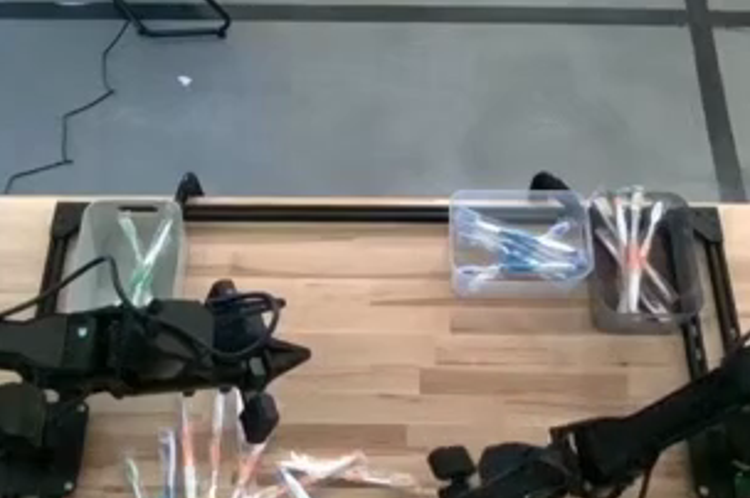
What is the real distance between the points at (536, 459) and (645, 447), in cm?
10.8
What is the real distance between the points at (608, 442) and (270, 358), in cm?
36.2
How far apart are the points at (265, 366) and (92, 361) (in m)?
0.176
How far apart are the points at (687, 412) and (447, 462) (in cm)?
28.1
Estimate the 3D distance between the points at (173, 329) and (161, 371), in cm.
4.9
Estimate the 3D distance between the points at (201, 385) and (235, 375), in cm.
3.7
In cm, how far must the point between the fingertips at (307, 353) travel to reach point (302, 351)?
1.3
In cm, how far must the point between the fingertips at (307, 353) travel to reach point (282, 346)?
3.7
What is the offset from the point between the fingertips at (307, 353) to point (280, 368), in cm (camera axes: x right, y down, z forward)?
-2.8, 1.6, -2.2
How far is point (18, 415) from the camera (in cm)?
90.1
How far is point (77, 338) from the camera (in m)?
0.742
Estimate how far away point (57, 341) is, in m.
0.735
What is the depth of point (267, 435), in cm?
81.3
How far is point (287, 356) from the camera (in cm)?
86.5
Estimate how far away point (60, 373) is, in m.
0.729
